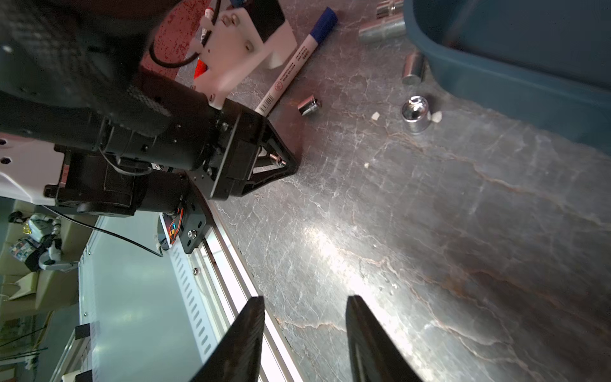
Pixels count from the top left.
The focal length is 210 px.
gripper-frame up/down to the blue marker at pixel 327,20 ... Up: 5.4 inches
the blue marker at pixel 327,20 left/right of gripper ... Right
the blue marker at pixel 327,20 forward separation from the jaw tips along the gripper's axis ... 9.1 inches
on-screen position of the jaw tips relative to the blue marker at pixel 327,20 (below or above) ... Below
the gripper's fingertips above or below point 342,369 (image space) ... Above
